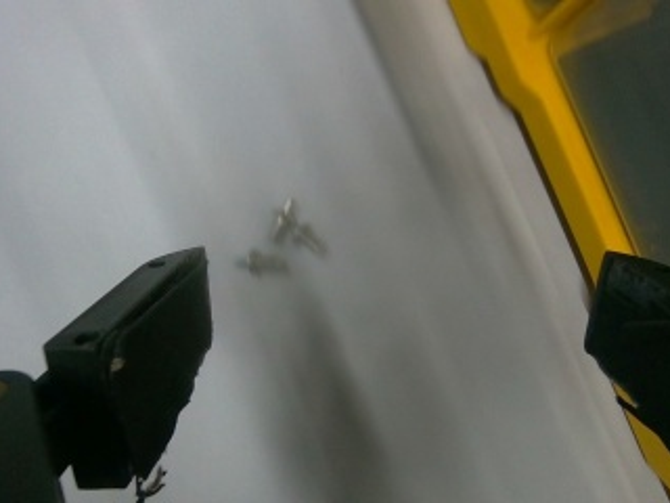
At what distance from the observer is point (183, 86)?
172 millimetres

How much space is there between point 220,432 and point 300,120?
4.70 inches

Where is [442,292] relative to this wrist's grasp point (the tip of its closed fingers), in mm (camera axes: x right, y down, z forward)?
(30, 10, 69)

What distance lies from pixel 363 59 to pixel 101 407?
16.2 cm

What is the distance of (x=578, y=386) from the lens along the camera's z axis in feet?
0.614

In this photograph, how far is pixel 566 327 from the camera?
0.189 metres

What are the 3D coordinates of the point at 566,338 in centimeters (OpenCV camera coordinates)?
(9.8, 3.7, 18.8)

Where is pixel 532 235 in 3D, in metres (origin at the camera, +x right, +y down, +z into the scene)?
(0.084, -0.007, 0.190)

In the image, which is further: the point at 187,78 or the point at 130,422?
the point at 187,78

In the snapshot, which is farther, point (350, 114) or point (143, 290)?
point (350, 114)

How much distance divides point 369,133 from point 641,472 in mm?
184

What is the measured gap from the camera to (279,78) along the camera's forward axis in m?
0.178

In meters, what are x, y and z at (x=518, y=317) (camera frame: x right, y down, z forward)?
(0.076, 0.027, 0.185)

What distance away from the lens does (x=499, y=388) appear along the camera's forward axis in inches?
7.14

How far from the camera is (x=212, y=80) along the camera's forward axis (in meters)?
0.174

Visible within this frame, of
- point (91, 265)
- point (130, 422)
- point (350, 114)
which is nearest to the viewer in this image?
point (130, 422)

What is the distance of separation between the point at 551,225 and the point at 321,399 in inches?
4.73

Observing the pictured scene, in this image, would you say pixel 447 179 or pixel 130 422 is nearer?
pixel 130 422

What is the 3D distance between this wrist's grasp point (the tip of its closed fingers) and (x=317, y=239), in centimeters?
6.7

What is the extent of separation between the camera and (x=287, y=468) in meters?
0.165

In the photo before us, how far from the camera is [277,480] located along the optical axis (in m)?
0.164

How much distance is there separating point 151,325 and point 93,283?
0.104 meters

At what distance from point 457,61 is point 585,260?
9.8 cm

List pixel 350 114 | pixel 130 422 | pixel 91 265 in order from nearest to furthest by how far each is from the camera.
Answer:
pixel 130 422, pixel 91 265, pixel 350 114

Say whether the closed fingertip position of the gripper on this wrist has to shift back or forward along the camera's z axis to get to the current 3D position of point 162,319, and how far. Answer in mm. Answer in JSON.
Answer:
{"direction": "back", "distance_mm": 37}

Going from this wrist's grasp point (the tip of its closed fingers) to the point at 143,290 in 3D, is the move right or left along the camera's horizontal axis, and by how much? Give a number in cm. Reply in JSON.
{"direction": "left", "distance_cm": 4.4}

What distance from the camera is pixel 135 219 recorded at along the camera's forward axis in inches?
6.50
